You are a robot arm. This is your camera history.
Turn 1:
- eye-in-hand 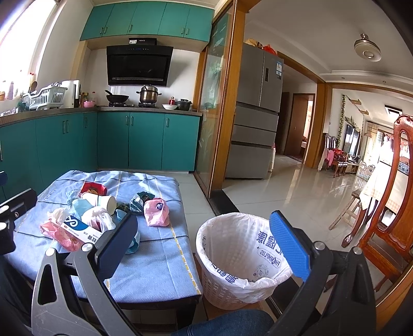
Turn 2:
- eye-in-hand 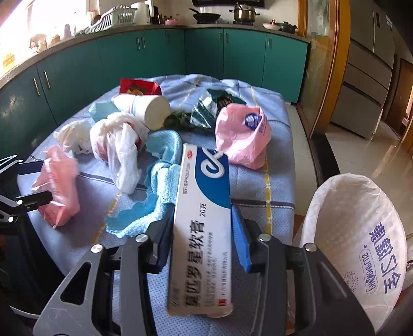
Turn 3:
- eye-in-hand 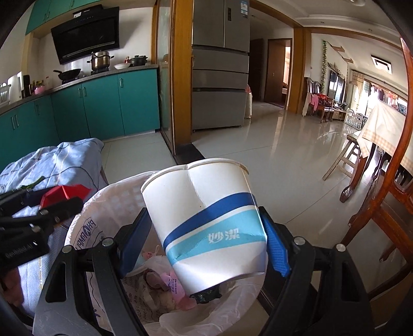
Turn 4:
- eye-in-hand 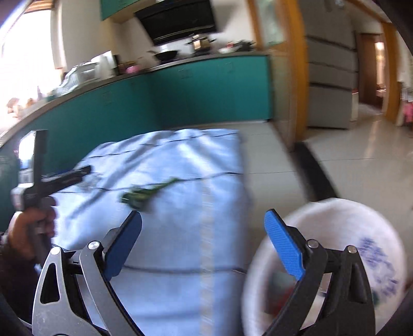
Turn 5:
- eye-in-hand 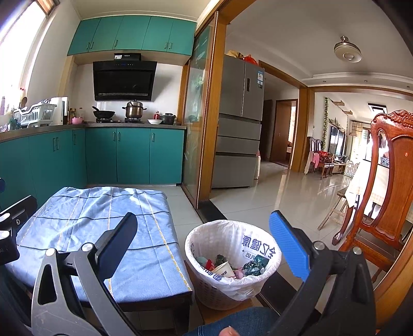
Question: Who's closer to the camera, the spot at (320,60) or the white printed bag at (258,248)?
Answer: Between the spot at (320,60) and the white printed bag at (258,248), the lens is nearest to the white printed bag at (258,248).

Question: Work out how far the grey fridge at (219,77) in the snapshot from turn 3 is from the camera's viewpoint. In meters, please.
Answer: The z-distance from the camera to the grey fridge at (219,77) in the snapshot from turn 3 is 1.549 m.

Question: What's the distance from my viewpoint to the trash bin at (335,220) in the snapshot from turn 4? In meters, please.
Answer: The z-distance from the camera to the trash bin at (335,220) in the snapshot from turn 4 is 0.194 m.

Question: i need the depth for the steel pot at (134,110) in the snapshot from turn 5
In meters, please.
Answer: Measured from the camera, the steel pot at (134,110) in the snapshot from turn 5 is 1.830 m away.

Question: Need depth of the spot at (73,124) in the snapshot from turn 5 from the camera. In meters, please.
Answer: The spot at (73,124) in the snapshot from turn 5 lies at roughly 1.113 m from the camera.

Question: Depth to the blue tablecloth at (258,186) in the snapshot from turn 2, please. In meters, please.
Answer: The depth at the blue tablecloth at (258,186) in the snapshot from turn 2 is 0.164 m.

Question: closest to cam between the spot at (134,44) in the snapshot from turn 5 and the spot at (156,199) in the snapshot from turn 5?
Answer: Of the spot at (134,44) in the snapshot from turn 5 and the spot at (156,199) in the snapshot from turn 5, the shallower in depth is the spot at (156,199) in the snapshot from turn 5.

